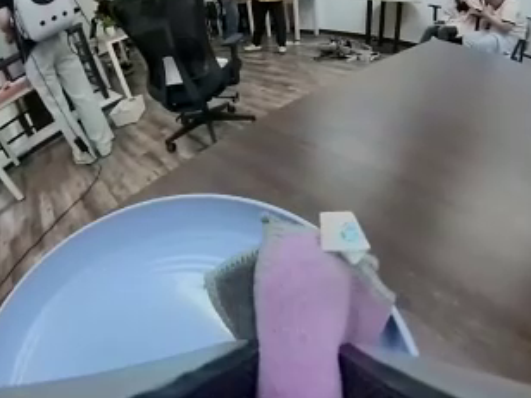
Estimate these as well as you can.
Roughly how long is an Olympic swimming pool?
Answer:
An Olympic swimming pool is 50 metres long.
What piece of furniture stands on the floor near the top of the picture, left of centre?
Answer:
It is a black office chair on a wheeled base.
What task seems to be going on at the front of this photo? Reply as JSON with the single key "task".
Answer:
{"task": "handling a soft pink and grey item at a light blue round dish"}
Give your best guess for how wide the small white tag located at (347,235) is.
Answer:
0.020 metres
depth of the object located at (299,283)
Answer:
0.106 metres
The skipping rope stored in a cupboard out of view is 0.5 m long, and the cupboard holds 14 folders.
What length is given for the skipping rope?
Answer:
0.5 m
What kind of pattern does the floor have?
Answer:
The floor has a wood-grain plank pattern.
